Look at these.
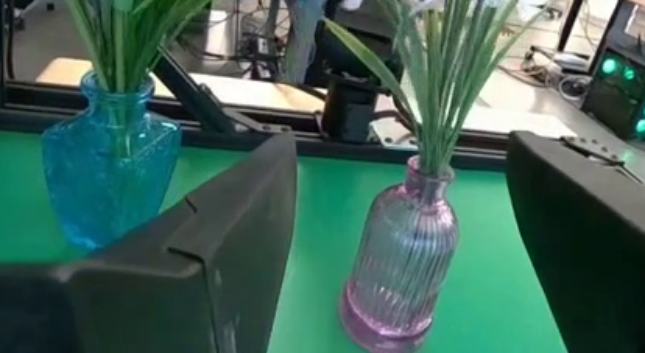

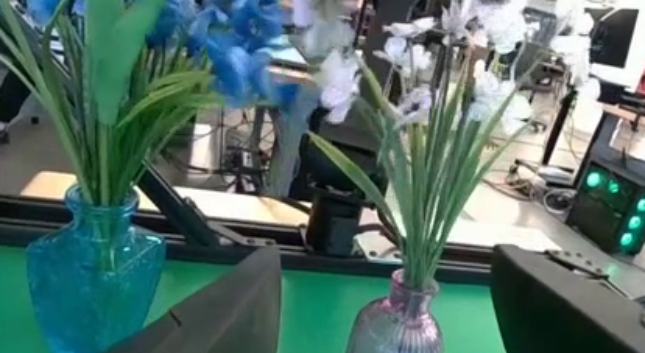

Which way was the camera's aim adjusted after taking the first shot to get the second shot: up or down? up
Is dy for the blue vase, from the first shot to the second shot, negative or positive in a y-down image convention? positive
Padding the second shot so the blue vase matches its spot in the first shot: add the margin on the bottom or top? bottom
